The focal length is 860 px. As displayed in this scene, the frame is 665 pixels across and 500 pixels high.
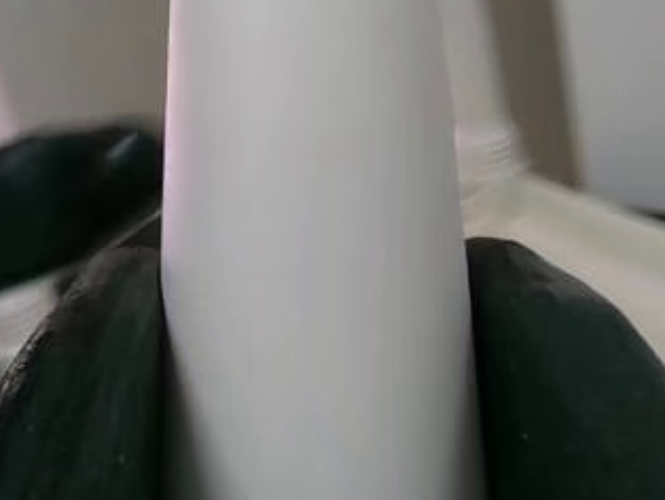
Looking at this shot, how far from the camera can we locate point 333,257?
0.248 ft

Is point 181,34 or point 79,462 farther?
point 181,34

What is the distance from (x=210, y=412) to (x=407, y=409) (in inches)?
0.66

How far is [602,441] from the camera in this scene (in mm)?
63

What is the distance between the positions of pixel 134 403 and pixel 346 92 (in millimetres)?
34

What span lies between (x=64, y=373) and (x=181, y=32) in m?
0.038

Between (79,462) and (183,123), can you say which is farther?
(183,123)

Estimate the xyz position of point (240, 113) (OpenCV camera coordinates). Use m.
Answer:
(-0.009, -0.013, 0.080)

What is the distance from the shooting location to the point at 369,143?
3.10 inches

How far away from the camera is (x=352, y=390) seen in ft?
0.239

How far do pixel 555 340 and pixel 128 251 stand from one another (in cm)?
4.2

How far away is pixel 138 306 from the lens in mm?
77

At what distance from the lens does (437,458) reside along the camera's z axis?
0.074 meters

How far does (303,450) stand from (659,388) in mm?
28

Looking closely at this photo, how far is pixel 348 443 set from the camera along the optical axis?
72 mm

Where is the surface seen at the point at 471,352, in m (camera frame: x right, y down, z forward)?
(0.012, 0.009, 0.081)

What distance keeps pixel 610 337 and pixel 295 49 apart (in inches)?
1.46

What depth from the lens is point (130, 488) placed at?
0.065 m

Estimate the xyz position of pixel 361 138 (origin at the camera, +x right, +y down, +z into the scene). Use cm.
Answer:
(0.2, -1.0, 7.9)

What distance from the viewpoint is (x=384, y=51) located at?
8.2 cm
